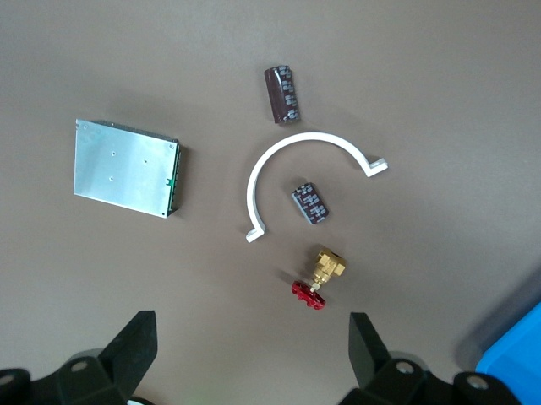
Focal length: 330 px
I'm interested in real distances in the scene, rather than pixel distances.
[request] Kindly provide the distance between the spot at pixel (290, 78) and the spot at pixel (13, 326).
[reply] 60.3 cm.
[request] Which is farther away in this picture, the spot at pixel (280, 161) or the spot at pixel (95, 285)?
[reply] The spot at pixel (95, 285).
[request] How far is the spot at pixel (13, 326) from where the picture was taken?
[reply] 54.9 cm.
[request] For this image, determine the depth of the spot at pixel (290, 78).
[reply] 37.8 cm.
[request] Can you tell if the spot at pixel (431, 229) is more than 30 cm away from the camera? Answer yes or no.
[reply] Yes.
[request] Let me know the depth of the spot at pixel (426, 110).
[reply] 38.4 cm.
